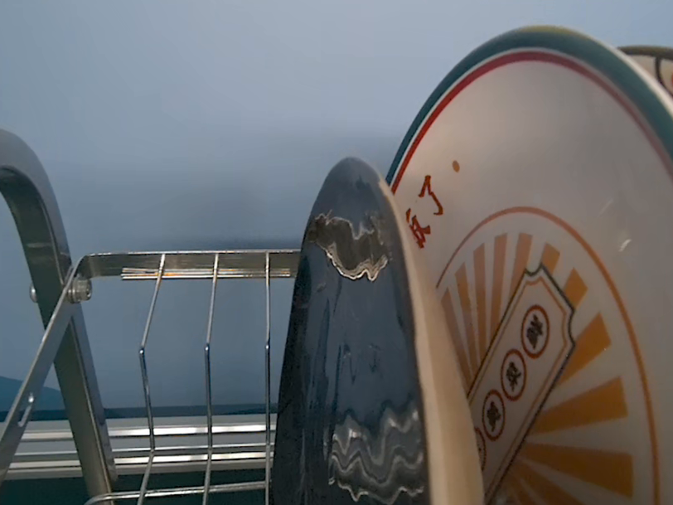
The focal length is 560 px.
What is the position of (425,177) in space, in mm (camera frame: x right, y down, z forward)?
(31, -24, 186)

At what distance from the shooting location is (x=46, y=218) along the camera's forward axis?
0.221 metres

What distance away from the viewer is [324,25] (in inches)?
13.22

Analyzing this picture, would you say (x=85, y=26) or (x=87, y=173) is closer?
(x=85, y=26)

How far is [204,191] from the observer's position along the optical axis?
40.0cm

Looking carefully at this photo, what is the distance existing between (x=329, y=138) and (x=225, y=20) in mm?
97

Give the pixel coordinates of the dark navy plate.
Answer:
[354,434]

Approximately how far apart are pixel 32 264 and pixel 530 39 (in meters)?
0.200

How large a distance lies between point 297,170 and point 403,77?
9.6cm

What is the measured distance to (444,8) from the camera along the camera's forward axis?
13.04 inches

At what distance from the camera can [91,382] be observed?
28.2 cm

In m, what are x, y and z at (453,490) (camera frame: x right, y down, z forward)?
(0.016, 0.029, 0.077)

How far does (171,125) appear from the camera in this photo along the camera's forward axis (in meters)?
0.370

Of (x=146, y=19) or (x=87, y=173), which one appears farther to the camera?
(x=87, y=173)

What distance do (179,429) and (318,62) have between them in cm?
30.1

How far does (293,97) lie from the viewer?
0.362m

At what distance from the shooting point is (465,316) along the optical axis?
160 millimetres
